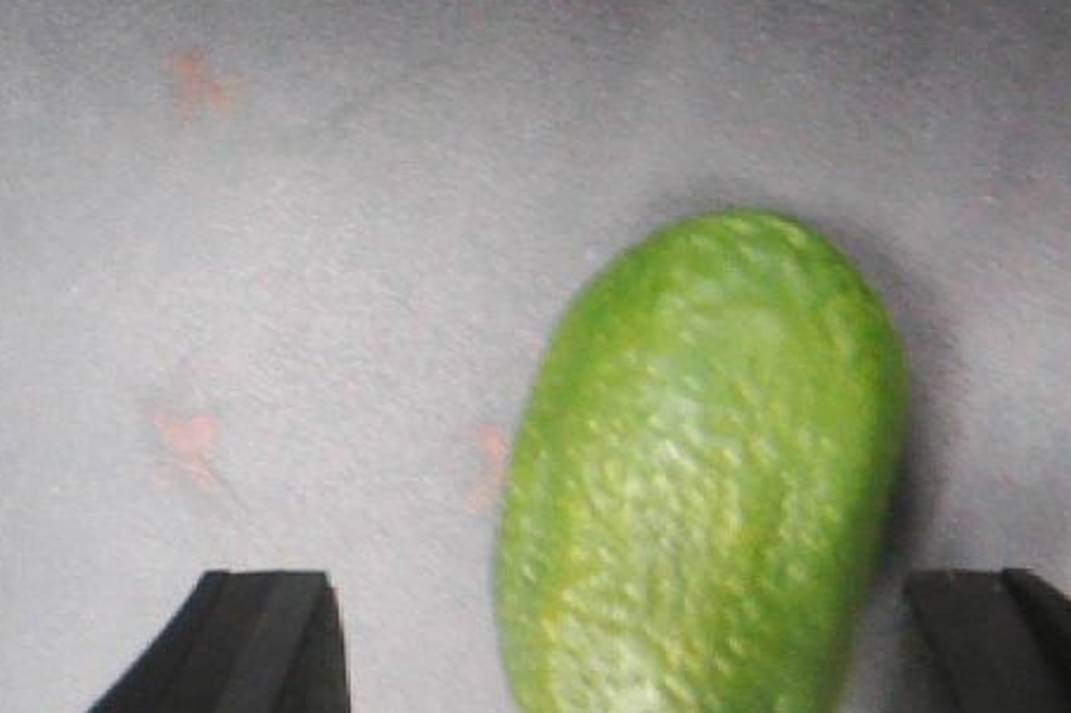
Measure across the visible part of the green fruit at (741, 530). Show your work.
True size ≈ 5.0 cm
Endpoints: (509, 474), (871, 562)
Apparent size = √((871 - 509)² + (562 - 474)²) = 373 px
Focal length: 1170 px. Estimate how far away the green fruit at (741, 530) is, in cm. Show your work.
Distance from the camera = focal length · true size / apparent size = 1170 · 5.0 / 373 = 15.7 cm
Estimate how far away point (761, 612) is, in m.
0.147
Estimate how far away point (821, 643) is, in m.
0.153
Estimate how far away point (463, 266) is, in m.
0.186
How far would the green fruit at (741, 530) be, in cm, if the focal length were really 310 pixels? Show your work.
Distance from the camera = focal length · true size / apparent size = 310 · 5.0 / 373 = 4.2 cm
